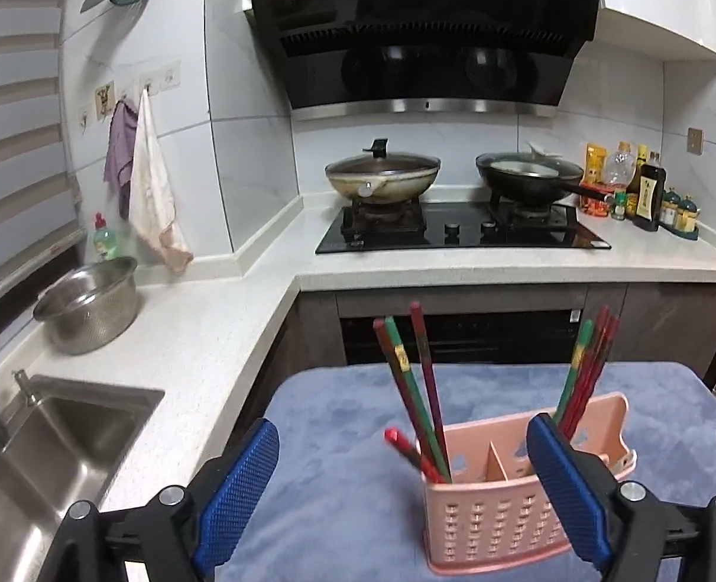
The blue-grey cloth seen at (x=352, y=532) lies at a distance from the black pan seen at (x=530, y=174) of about 882 mm.
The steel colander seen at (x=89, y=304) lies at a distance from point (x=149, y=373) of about 209 mm.
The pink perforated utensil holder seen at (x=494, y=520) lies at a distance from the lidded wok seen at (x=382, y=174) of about 802 mm.
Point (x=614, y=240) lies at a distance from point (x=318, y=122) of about 1035 mm.
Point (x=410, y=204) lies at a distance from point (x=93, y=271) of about 888 mm.
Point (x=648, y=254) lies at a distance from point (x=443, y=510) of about 934 mm.
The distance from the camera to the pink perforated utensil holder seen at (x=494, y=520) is 216 mm.
